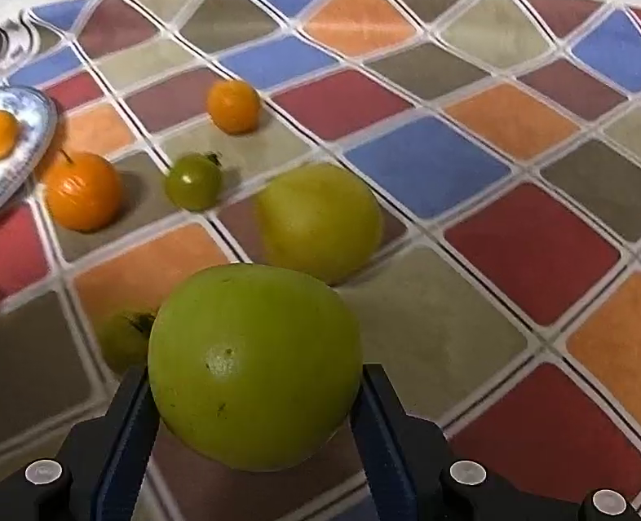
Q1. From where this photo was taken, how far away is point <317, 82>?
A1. around 32.2 cm

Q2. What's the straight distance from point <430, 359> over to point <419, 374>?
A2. around 0.8 cm

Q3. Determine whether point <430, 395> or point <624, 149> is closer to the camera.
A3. point <430, 395>

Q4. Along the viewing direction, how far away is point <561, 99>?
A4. around 30.5 cm

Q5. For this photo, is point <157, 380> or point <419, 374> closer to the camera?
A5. point <157, 380>

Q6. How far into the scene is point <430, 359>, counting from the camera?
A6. around 18.8 cm

